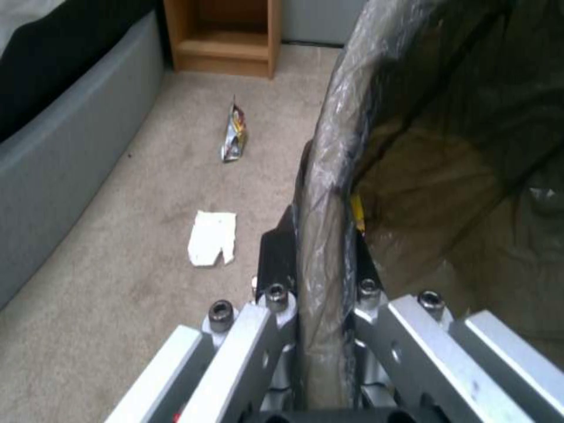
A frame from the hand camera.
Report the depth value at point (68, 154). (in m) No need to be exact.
Somewhere near 0.63m.

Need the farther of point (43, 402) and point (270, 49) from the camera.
That would be point (270, 49).

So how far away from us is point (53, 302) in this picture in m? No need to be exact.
About 0.55m.

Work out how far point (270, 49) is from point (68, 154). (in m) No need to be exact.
0.76m or so.

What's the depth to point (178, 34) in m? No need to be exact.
That's 1.16m.

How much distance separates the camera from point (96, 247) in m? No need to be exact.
The depth is 0.64m.

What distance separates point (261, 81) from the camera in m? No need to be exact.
Point (261, 81) sits about 1.16m away.

